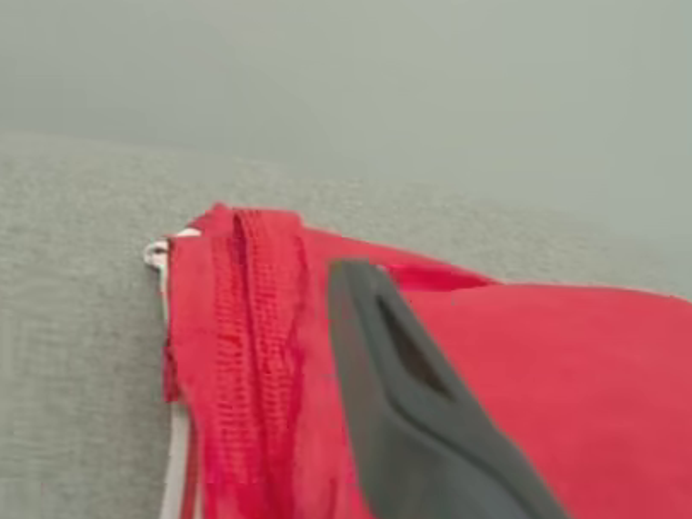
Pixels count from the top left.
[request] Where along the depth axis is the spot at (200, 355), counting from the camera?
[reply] 19.3 cm
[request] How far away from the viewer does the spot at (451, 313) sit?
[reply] 24.2 cm
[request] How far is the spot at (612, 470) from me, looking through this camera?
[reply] 21.4 cm
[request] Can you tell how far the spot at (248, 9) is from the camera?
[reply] 62.9 cm
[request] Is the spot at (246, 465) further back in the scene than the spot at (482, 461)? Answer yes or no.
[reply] Yes
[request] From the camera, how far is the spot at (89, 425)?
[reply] 20.9 cm
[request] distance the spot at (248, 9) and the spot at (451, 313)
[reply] 44.8 cm
